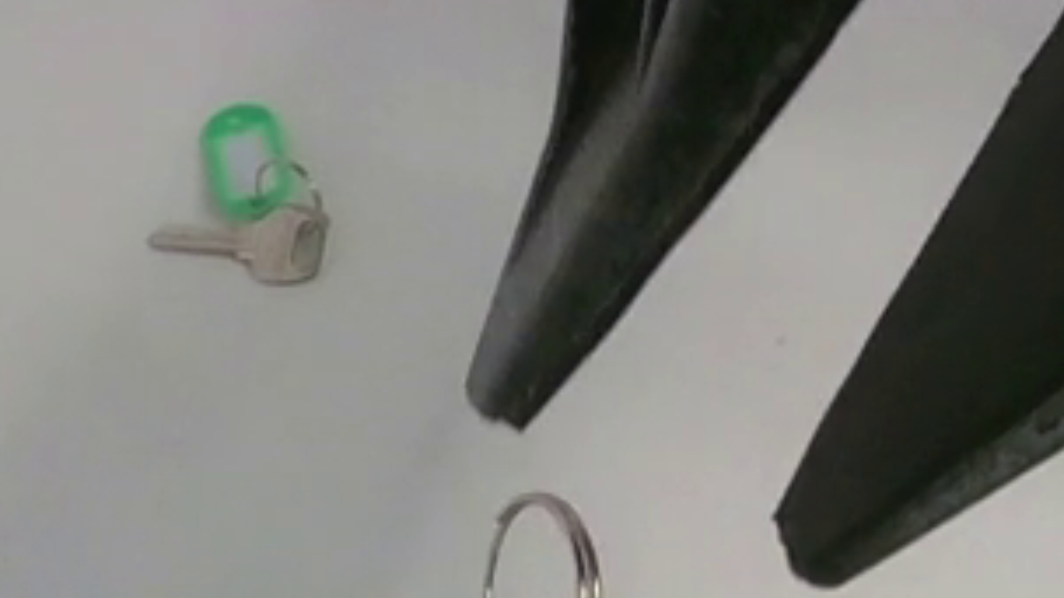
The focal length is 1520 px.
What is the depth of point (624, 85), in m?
0.123
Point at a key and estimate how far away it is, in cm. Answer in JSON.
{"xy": [281, 246], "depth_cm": 42.6}
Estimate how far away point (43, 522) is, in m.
0.390
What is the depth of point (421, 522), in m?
0.382
